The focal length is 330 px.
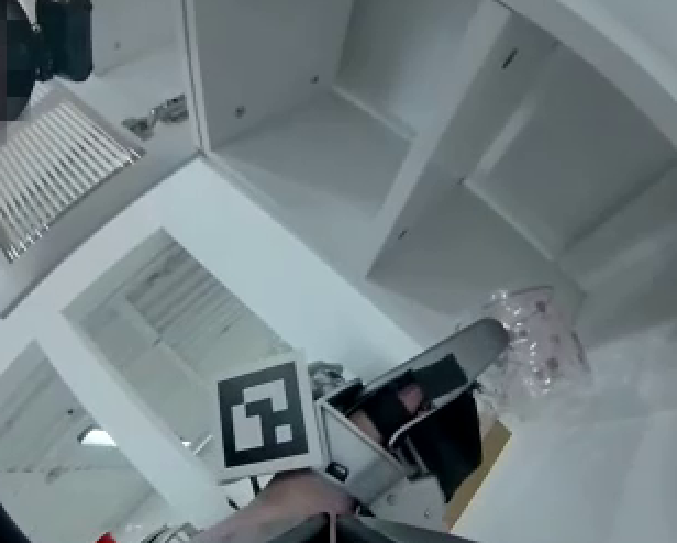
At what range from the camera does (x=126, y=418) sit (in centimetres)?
138.0

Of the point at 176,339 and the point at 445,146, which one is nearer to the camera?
the point at 445,146

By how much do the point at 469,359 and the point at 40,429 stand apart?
3414 mm

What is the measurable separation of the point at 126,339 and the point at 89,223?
2543 mm

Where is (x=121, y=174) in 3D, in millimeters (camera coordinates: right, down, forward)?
(-260, -129, 374)

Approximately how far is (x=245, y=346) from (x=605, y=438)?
411.1 centimetres

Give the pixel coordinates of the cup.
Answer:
(539, 339)

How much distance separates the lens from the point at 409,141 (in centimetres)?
47.4

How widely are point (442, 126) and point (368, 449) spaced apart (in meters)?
0.187

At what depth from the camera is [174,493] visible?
1.239m

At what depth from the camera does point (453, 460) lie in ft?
0.590

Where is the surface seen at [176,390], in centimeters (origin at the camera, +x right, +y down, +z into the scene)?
(-174.3, 119.8, 317.1)

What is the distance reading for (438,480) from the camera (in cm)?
16.8

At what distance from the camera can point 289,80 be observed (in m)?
0.419

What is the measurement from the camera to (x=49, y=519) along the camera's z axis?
6.963ft

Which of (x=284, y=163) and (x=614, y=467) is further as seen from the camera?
(x=284, y=163)

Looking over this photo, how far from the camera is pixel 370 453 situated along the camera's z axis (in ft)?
0.469

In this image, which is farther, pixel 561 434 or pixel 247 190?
pixel 247 190
